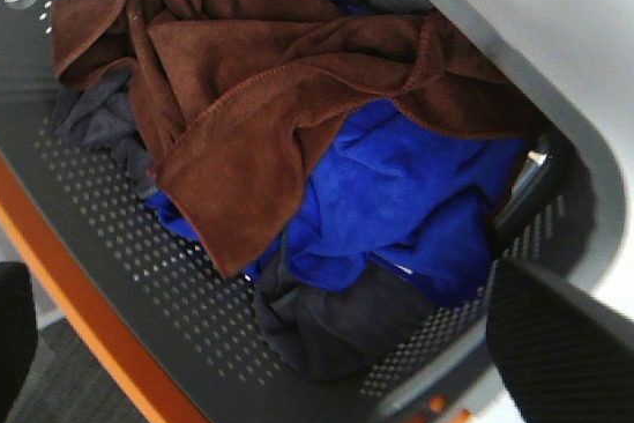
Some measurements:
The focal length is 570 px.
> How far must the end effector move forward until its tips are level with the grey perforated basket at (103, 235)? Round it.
25 cm.
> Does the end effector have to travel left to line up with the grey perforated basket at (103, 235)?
Yes.
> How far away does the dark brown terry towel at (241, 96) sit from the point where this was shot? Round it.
32 cm.
